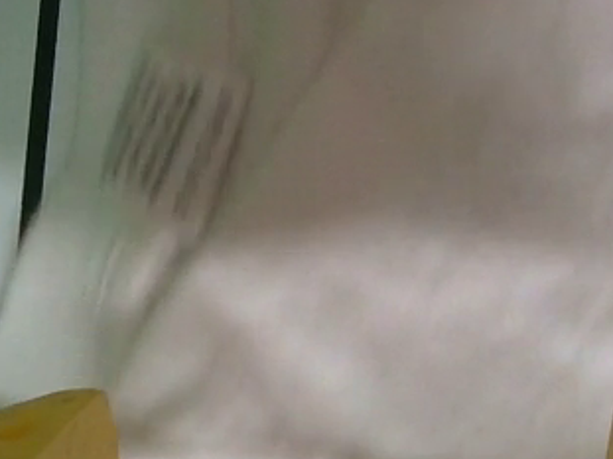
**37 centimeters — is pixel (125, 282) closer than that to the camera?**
yes

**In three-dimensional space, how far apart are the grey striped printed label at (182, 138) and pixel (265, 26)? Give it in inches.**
~1.0 inches

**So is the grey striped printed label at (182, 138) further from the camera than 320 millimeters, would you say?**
no

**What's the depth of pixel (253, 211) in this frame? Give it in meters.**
I'd estimate 0.146 meters.

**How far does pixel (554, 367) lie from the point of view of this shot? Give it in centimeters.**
Its depth is about 14.2 centimeters.

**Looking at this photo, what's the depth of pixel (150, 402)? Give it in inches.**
Pixel (150, 402) sits about 6.1 inches away.

